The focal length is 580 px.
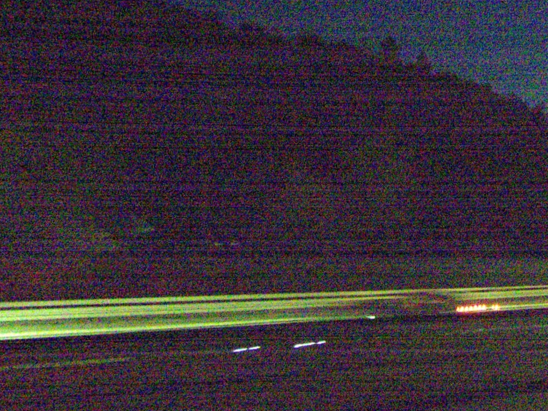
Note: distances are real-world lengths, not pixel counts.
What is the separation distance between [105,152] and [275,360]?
45.0 meters

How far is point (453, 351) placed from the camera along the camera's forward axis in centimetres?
275

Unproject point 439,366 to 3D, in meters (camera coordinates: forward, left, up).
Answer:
(2.75, -0.81, -0.76)

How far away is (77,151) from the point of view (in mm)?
44510

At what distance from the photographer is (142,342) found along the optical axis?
2327 millimetres

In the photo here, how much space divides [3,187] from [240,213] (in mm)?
37659

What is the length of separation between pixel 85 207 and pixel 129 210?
96.0ft

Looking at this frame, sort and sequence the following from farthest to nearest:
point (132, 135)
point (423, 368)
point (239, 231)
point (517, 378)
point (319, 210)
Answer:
point (132, 135) → point (239, 231) → point (319, 210) → point (517, 378) → point (423, 368)

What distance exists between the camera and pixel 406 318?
2834 mm

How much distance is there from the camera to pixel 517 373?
292 cm

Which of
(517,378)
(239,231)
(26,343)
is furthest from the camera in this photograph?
(239,231)

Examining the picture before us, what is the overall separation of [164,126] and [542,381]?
83276 mm

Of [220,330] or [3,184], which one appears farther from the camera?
[3,184]

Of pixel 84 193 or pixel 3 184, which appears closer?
pixel 3 184

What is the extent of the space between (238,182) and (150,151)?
38.2 feet

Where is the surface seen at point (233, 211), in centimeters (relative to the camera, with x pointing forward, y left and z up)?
(7537, 474, -80)

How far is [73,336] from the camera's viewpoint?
2.30 meters

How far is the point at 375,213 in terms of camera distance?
58.5 metres

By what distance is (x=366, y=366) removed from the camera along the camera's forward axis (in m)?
2.59

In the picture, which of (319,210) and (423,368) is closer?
(423,368)

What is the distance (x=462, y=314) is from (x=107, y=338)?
1661 millimetres

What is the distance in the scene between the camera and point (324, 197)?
1950 inches

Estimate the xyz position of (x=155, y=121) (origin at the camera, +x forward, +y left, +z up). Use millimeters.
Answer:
(84033, 15233, 10684)
